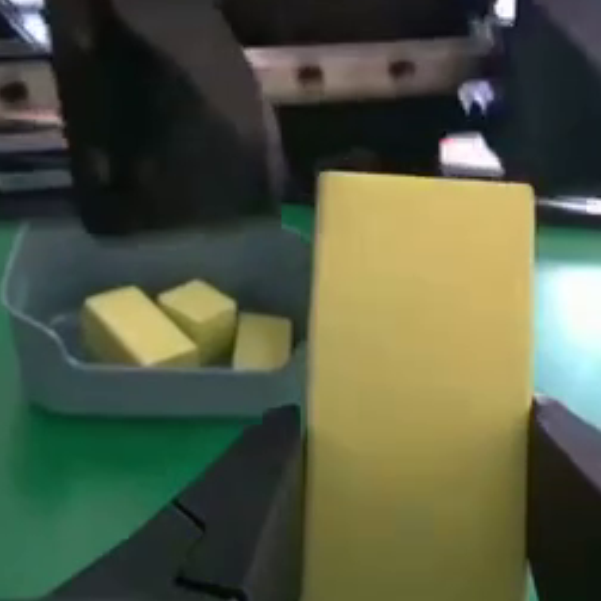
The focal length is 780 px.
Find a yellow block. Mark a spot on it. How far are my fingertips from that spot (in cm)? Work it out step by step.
Where the fingertips would meet: pixel (430, 449), depth ≈ 10.9 cm
Yellow block: pixel (418, 394), depth ≈ 9.8 cm
Ahead = object depth - fingertip depth = 9.8 - 10.9 = -1.1 cm
Right of the fingertips ≈ -0.3 cm
Down from the fingertips ≈ -0.9 cm
Straight-line distance = sqrt(ahead^2 + right^2 + down^2) = sqrt((-1.1)^2 + (-0.3)^2 + (-0.9)^2) = 1.5 cm
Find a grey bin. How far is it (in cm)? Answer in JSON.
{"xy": [67, 263], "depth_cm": 39.5}
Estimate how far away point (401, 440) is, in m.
0.098
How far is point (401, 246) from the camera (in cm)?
10.0
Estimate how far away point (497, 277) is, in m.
0.101
